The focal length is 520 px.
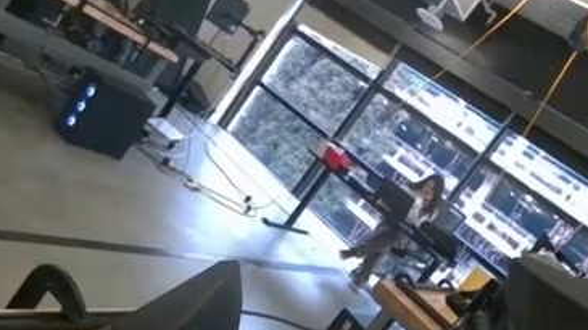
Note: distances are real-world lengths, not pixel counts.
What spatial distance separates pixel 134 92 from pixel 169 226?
0.977m

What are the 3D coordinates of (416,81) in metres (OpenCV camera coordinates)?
(1.159, -0.788, 4.882)

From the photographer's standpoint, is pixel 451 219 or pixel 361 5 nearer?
pixel 451 219

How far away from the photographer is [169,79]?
14.441 ft

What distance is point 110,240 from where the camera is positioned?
9.013 ft

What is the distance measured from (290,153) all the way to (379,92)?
1.065 m

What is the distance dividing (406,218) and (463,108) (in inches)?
45.51

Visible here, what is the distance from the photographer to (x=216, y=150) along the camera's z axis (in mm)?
5393

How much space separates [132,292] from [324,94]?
327.2cm

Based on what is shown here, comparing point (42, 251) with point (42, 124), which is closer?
point (42, 251)

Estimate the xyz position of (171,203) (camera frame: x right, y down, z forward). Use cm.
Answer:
(-84.5, 27.2, 370.8)

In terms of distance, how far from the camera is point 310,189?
197.03 inches

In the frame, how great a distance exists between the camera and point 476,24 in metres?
4.741

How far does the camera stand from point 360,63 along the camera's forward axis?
517.7 cm

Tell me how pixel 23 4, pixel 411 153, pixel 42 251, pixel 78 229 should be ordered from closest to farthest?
pixel 42 251 < pixel 78 229 < pixel 23 4 < pixel 411 153

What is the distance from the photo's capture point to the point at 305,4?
5.602m

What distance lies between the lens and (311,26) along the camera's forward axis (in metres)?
5.534

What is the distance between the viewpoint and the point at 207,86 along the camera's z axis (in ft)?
17.080

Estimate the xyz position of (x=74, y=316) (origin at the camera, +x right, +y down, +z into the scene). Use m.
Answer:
(-0.271, 0.189, 0.661)

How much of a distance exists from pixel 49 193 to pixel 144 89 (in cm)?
136.0

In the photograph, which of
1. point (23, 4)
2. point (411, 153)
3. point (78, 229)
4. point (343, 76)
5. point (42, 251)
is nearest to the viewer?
point (42, 251)

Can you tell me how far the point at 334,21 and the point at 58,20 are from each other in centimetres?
280.4

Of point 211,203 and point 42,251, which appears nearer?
point 42,251
